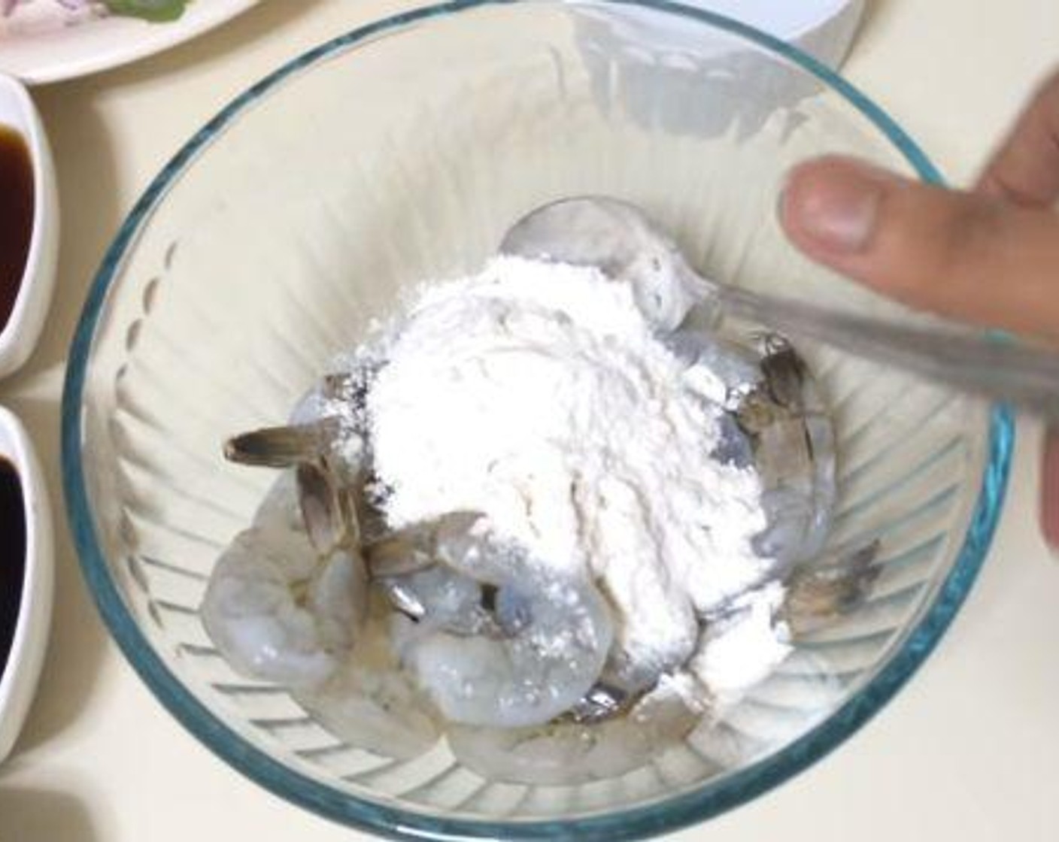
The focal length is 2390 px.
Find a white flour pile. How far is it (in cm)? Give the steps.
Location: (571, 448)
Opposite edges: (415, 302), (784, 652)
Size in pixels = sqrt((784 - 415)^2 + (652 - 302)^2) = 509 px
Actual size ≈ 8.7 cm
Depth = focal length * actual size / size in pixels = 2390 * 8.7 / 509 = 40.9 cm
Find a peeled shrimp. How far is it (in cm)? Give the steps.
Location: (578, 743)
Opposite edges: (457, 758), (699, 720)
Size in pixels = sqrt((699 - 457)^2 + (758 - 720)^2) = 245 px
Actual size ≈ 4.0 cm
Depth = focal length * actual size / size in pixels = 2390 * 4.0 / 245 = 39.0 cm
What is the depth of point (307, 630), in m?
0.389
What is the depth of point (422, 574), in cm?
40.4
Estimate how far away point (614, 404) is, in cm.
40.9
